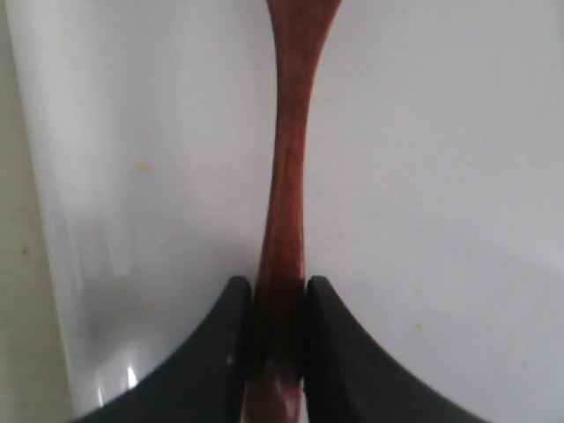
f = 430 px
- After a 3.5 centimeters push forward along its pointing axis, is the end effector still shy of the wooden spoon?
- No.
- in gripper-cam coordinates, is the wooden spoon an up move or a down move?
- Up.
- How far is the wooden spoon displaced sideways from the gripper fingers? Use centimeters.
- Right: 0.6 centimeters.
